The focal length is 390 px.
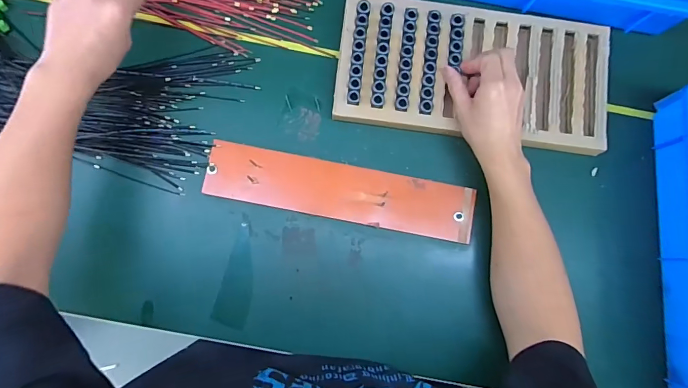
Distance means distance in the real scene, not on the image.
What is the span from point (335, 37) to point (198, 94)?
20.0cm

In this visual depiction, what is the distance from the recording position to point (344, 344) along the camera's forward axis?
1.585 ft

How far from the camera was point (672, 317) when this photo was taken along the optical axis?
19.14 inches

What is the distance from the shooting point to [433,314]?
49.1 centimetres

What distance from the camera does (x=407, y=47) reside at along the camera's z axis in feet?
1.682

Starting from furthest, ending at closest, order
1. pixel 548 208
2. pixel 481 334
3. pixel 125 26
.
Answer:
pixel 548 208
pixel 481 334
pixel 125 26

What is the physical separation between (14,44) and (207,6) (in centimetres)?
25.6

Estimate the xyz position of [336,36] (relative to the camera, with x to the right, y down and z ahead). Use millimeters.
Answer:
(-11, -215, 535)

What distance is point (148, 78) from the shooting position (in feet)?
1.685

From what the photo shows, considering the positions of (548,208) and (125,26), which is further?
(548,208)

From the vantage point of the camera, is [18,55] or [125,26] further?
[18,55]

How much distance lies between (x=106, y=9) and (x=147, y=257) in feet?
0.942

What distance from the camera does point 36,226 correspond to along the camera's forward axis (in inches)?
14.81

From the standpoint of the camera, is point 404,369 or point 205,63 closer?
point 404,369

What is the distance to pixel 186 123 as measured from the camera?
51.1cm

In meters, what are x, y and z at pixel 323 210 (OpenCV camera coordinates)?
(-0.027, 0.022, 0.505)

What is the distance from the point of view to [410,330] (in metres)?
0.486

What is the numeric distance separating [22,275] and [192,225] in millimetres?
178

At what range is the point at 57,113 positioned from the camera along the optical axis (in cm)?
39.5

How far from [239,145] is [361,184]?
0.169m

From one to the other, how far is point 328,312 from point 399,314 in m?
0.089

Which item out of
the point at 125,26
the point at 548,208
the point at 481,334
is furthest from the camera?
the point at 548,208

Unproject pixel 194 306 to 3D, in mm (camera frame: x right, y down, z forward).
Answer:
(-186, 140, 484)
